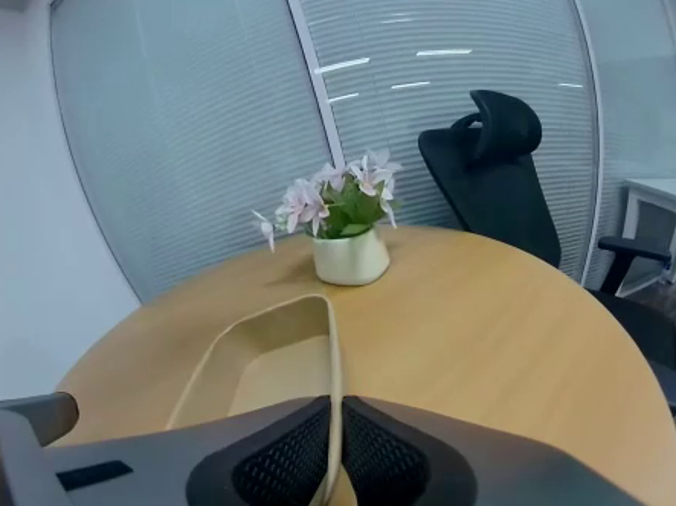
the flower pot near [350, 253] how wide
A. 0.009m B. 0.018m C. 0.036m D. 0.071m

D.

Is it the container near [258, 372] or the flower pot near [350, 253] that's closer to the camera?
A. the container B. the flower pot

A.

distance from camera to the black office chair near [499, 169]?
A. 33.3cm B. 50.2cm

B.

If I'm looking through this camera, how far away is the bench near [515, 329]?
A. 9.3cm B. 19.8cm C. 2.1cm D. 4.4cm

B.

